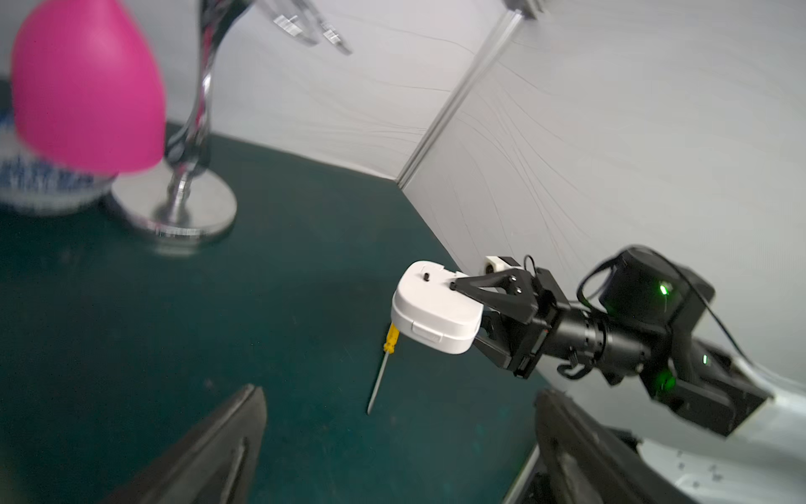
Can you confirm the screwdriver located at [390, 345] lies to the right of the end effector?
No
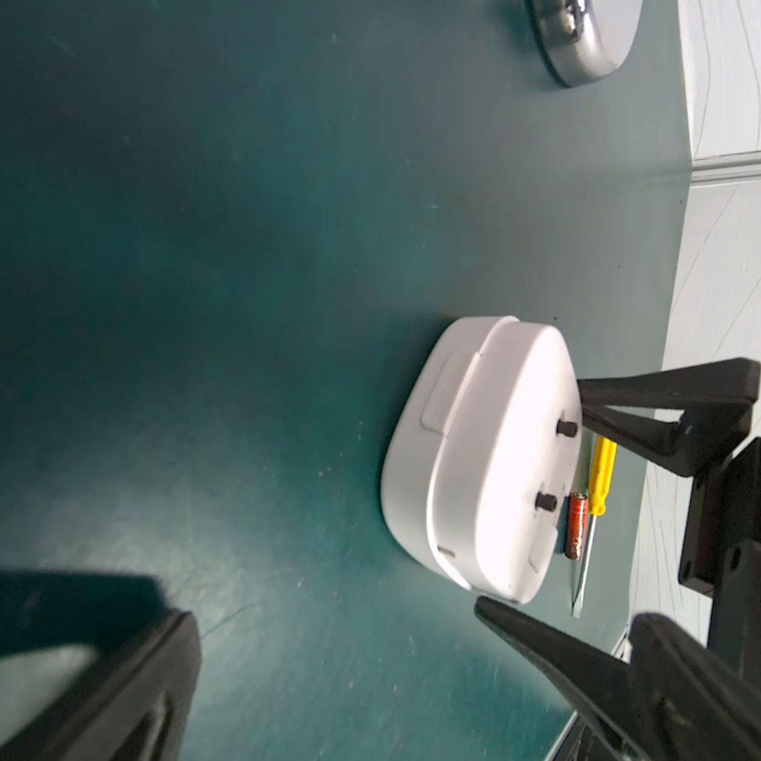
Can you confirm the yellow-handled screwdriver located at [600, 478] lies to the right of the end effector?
Yes
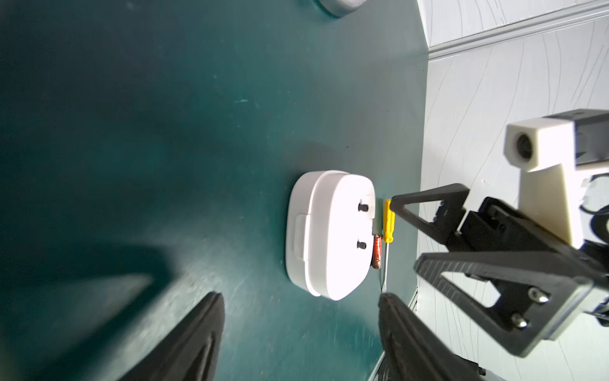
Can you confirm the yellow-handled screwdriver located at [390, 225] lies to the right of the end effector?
Yes
